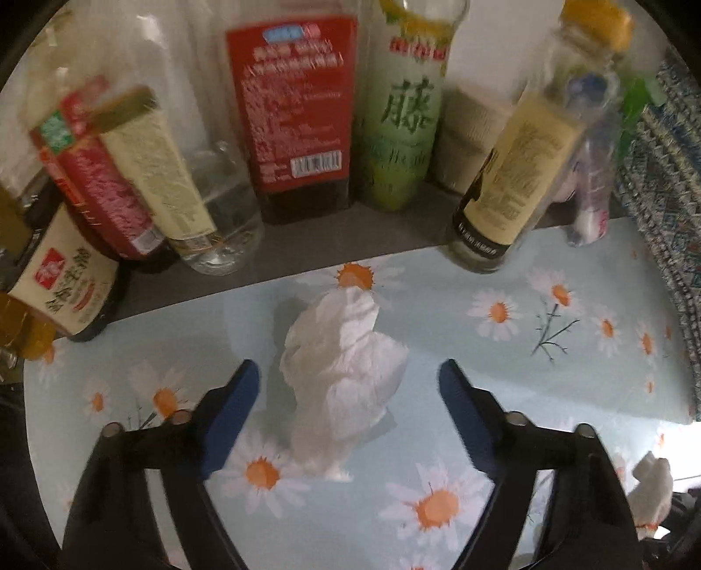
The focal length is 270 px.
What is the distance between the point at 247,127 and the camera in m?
0.114

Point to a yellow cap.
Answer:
(600,23)

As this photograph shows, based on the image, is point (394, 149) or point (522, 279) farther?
point (522, 279)

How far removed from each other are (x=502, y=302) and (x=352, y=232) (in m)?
0.120

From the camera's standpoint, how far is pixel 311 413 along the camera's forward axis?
10.3 cm

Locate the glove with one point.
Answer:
[653,491]

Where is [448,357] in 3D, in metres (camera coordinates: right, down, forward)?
(0.060, 0.040, 0.156)

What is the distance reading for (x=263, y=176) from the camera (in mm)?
145

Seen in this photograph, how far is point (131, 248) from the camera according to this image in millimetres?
137

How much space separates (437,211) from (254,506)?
0.801 feet

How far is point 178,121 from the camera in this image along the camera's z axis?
7.4 cm

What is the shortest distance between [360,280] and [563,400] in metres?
0.177

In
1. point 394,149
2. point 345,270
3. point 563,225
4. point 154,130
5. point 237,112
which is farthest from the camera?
point 563,225

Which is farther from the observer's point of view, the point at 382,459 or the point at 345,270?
the point at 345,270

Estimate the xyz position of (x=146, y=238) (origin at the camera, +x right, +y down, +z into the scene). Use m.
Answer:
(-0.136, -0.036, 0.138)

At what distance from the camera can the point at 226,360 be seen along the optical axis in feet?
0.485

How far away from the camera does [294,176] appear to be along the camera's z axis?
152mm

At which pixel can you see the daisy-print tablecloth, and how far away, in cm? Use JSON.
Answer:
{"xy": [548, 395], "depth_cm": 14.5}

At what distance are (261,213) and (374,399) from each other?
13.7cm

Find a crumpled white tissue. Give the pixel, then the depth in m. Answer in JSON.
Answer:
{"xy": [342, 373], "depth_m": 0.102}

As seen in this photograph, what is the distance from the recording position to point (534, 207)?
117mm
